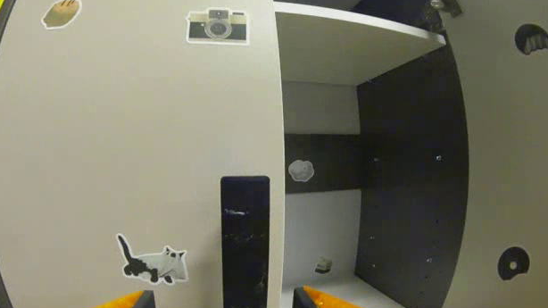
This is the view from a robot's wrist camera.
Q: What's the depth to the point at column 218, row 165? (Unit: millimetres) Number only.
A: 198
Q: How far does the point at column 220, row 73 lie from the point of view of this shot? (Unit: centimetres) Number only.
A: 20.3
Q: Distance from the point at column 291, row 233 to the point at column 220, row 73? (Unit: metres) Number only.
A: 0.397
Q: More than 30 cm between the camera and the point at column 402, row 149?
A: yes
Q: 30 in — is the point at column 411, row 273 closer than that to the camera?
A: yes
